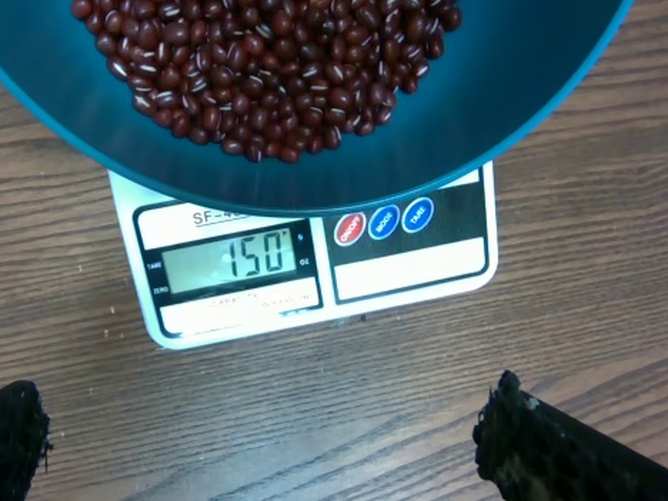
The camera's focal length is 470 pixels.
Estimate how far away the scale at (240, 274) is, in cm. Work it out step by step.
True size ~ 15.3 cm
Edges: (131, 261), (497, 251)
Size in pixels = sqrt((497 - 131)**2 + (261 - 251)**2) = 366 px
Distance from the camera = focal length * true size / size in pixels = 470 * 15.3 / 366 = 19.6 cm
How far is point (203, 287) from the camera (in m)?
0.19
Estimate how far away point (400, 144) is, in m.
0.14
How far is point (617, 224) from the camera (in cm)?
21.7
